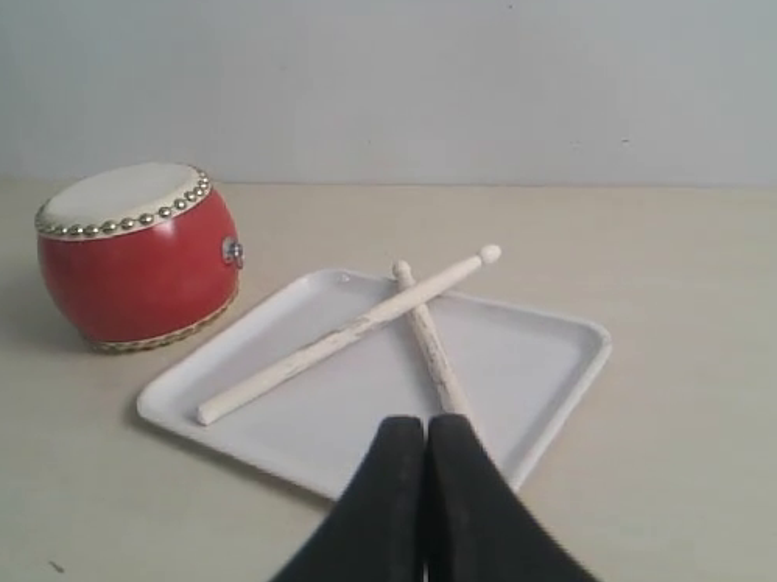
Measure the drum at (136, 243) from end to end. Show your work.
Actual size ≈ 14.6 cm
Edge pixels: (112, 171), (170, 343)
Size in the image = √((170 − 112)² + (343 − 171)²) = 182 px
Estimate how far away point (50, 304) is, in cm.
66.9
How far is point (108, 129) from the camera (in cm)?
90.4
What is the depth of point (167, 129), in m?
0.869
